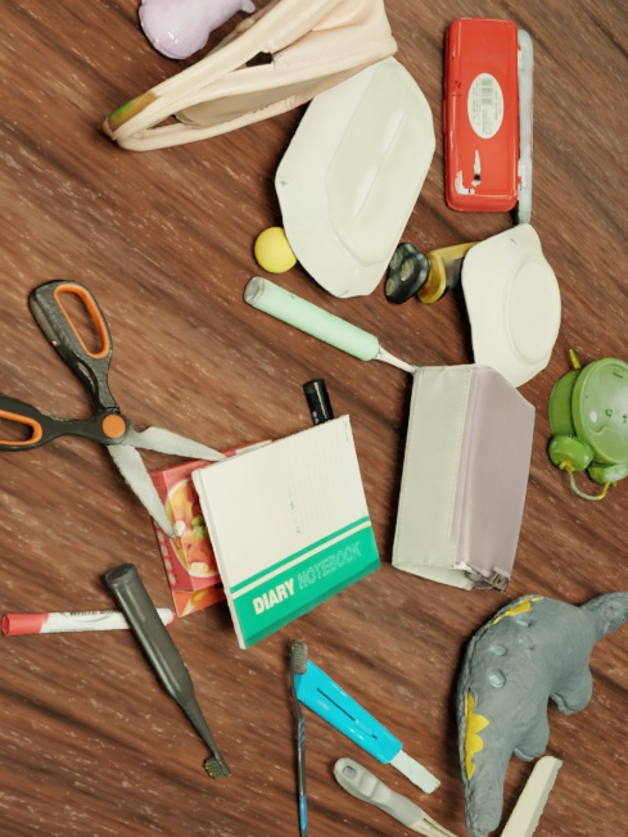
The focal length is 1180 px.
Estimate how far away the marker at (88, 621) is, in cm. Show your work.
Edge pixels: (1, 624), (174, 619)
Real span across the view ≈ 13.8 cm
Span in the image = √((174 - 1)² + (624 - 619)²) = 173 px
Distance = focal length × real span / span in the image = 1180 × 13.8 / 173 = 94.1 cm
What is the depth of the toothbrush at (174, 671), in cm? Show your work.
Edge pixels: (114, 566), (229, 776)
Real span across the view ≈ 19.5 cm
Span in the image = √((229 - 114)² + (776 - 566)²) = 239 px
Distance = focal length × real span / span in the image = 1180 × 19.5 / 239 = 96.3 cm
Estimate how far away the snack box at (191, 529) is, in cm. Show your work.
Edge pixels: (177, 464), (195, 611)
Real span across the view ≈ 12.6 cm
Span in the image = √((195 - 177)² + (611 - 464)²) = 148 px
Distance = focal length × real span / span in the image = 1180 × 12.6 / 148 = 100.5 cm
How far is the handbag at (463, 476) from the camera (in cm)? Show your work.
Edge pixels: (479, 364), (453, 587)
Real span across the view ≈ 21.8 cm
Span in the image = √((479 - 453)² + (587 - 364)²) = 225 px
Distance = focal length × real span / span in the image = 1180 × 21.8 / 225 = 114.3 cm
